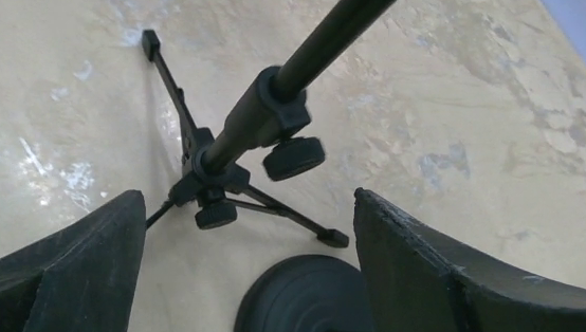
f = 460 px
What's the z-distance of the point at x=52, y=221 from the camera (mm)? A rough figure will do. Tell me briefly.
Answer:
That's 252 mm.
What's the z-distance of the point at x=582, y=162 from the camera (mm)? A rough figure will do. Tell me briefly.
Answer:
That's 472 mm.
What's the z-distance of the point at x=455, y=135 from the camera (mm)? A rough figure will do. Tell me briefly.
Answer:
That's 409 mm.
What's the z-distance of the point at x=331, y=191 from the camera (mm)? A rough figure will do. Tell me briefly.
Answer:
That's 338 mm.
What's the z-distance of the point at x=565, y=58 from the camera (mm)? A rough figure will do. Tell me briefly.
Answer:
That's 516 mm.
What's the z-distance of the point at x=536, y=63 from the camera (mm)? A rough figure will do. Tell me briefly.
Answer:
That's 491 mm.
